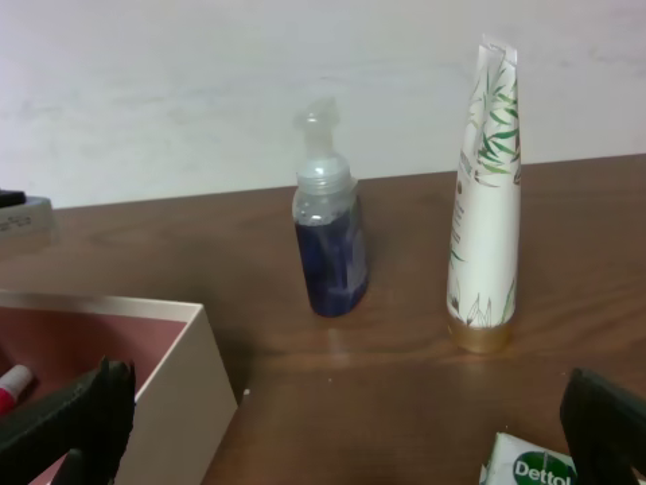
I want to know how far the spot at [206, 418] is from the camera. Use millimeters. 258mm
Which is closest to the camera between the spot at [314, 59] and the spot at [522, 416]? the spot at [522, 416]
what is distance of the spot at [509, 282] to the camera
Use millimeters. 283mm
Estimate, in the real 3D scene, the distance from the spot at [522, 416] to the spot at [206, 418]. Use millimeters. 193mm
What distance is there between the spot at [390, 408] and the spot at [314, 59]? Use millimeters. 402mm
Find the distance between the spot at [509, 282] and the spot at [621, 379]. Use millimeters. 99mm
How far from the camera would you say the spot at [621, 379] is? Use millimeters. 278mm
